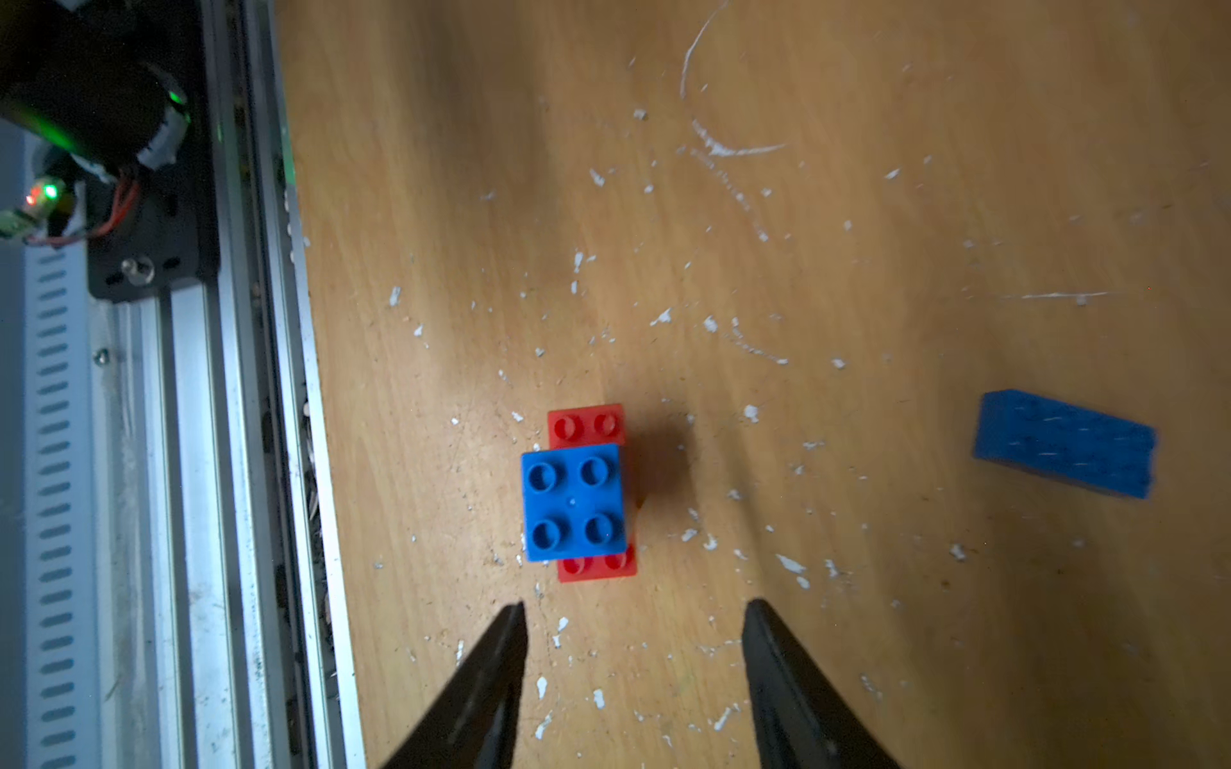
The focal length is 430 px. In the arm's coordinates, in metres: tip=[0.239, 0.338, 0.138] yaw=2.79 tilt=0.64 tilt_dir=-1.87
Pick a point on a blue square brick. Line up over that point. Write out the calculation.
Blue square brick: at (574, 503)
Where the gripper would land: (636, 532)
Error right in the picture ≈ -0.017 m
Error up in the picture ≈ 0.021 m
Picture right, in the arm's axes = (cos(yaw), sin(yaw)) = (cos(2.79), sin(2.79)) = (-0.939, 0.344)
Picture up, in the arm's axes = (-sin(yaw), cos(yaw)) = (-0.344, -0.939)
Move = error right · picture right + error up · picture up = -0.017 · (-0.939, 0.344) + 0.021 · (-0.344, -0.939) = (0.009, -0.026) m
New position = tip + move = (0.239, 0.338) + (0.009, -0.026) = (0.248, 0.312) m
Distance to move = √(0.009² + (-0.026)²) = 0.028 m
Lined up before the move (within 0.02 m)? 0.028 ≥ 0.02, so no
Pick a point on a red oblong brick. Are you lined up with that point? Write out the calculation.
Red oblong brick: at (586, 427)
Where the gripper would land: (636, 532)
Error right in the picture ≈ -0.019 m
Error up in the picture ≈ 0.046 m
Picture right, in the arm's axes = (cos(yaw), sin(yaw)) = (cos(2.79), sin(2.79)) = (-0.939, 0.344)
Picture up, in the arm's axes = (-sin(yaw), cos(yaw)) = (-0.344, -0.939)
Move = error right · picture right + error up · picture up = -0.019 · (-0.939, 0.344) + 0.046 · (-0.344, -0.939) = (0.002, -0.050) m
New position = tip + move = (0.239, 0.338) + (0.002, -0.050) = (0.241, 0.288) m
Distance to move = √(0.002² + (-0.050)²) = 0.050 m
Lined up (within 0.02 m)? 0.050 ≥ 0.02, so no
